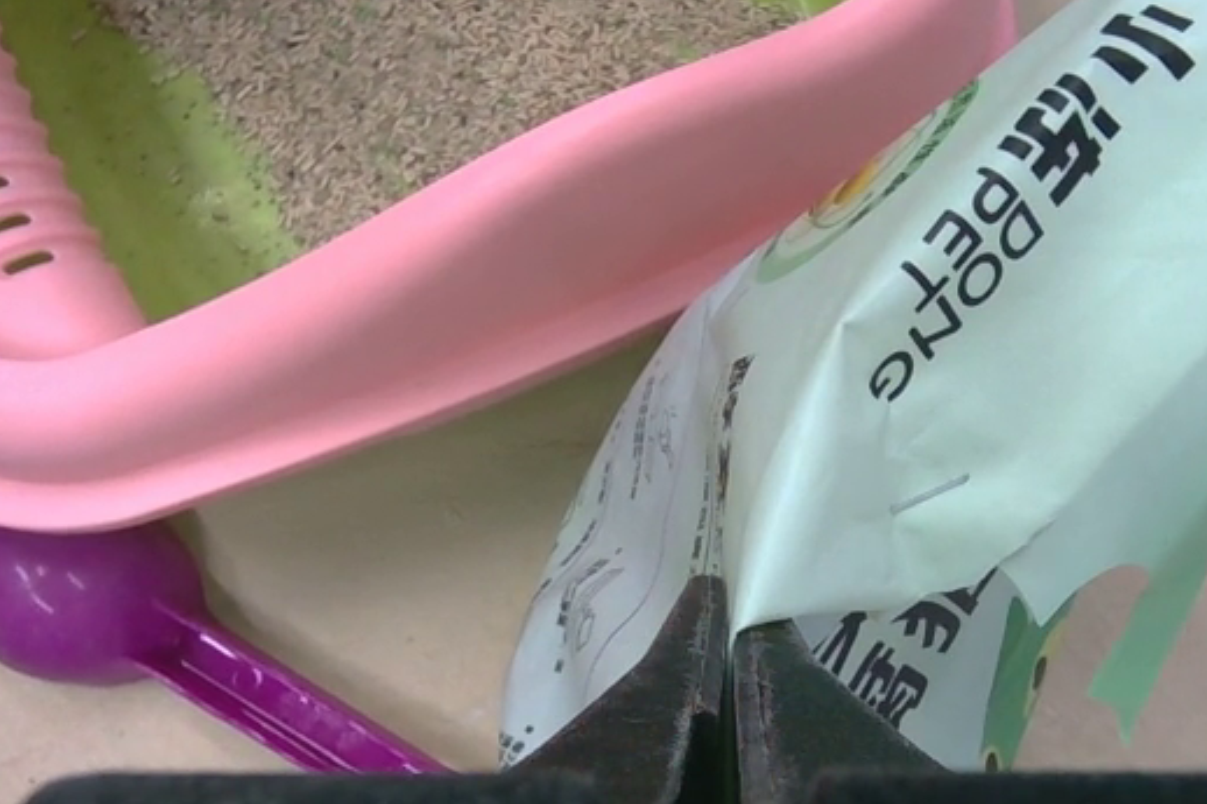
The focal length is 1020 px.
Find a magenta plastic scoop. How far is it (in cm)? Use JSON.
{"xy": [78, 607], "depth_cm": 29.3}
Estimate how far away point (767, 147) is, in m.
0.236
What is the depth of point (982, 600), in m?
0.137
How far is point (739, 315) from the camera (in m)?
0.160
